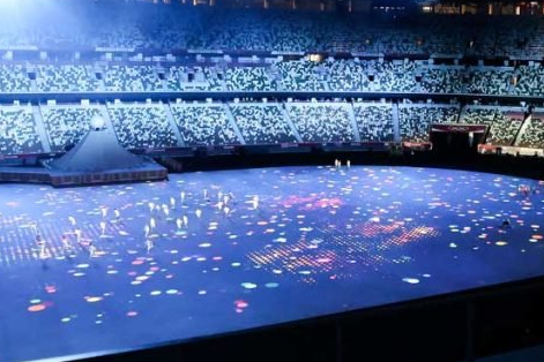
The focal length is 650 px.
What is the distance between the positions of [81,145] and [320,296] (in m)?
23.4

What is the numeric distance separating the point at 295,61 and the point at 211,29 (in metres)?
8.03

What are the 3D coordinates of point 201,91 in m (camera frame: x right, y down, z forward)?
(-5.73, -7.22, 51.97)

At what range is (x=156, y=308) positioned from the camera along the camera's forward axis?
1460 cm

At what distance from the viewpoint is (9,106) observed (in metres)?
43.6

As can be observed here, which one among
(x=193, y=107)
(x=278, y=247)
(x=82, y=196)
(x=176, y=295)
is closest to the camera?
(x=176, y=295)

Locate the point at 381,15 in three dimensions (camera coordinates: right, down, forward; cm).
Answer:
(1074, -1662, 6735)

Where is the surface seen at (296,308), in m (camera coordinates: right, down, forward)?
(0.51, 2.89, 14.94)

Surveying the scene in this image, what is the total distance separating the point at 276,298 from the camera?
51.3 feet

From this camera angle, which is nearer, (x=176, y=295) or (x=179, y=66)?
(x=176, y=295)

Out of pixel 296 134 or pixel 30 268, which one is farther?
pixel 296 134

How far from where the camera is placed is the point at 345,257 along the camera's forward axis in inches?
778

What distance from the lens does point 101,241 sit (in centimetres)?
2095

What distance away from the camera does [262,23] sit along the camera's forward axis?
2399 inches

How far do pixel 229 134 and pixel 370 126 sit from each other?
487 inches

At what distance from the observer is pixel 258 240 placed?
70.9 feet

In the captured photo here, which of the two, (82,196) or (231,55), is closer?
(82,196)

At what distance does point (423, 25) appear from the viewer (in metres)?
65.0

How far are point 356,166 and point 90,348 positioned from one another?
31.3 m

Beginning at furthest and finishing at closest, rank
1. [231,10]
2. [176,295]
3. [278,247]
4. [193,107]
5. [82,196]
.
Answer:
[231,10], [193,107], [82,196], [278,247], [176,295]

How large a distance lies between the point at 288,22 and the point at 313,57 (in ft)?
16.2

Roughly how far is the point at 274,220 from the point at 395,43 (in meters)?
42.5

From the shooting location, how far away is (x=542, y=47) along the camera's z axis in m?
59.9
